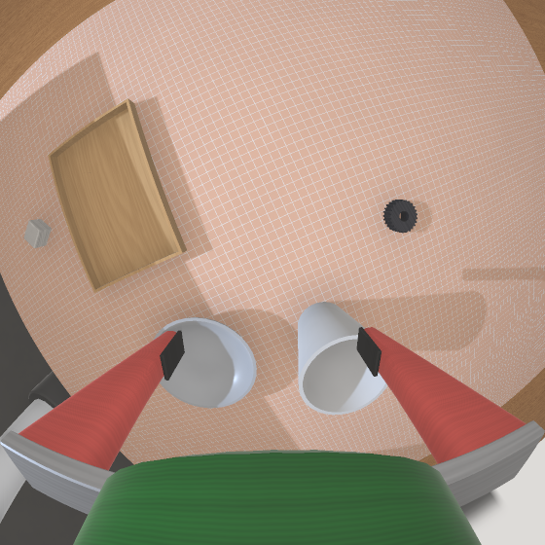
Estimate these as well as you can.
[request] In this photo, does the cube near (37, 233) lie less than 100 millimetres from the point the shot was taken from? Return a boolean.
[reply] False
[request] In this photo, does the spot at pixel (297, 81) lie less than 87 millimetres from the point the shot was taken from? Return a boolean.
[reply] False
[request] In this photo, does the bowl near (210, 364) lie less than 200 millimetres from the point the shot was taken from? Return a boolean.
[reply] False
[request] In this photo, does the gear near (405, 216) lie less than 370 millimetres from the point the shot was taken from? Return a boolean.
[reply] True
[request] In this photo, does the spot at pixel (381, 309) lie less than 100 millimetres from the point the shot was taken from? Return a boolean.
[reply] False
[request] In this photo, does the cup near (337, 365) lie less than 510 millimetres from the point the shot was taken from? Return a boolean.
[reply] True
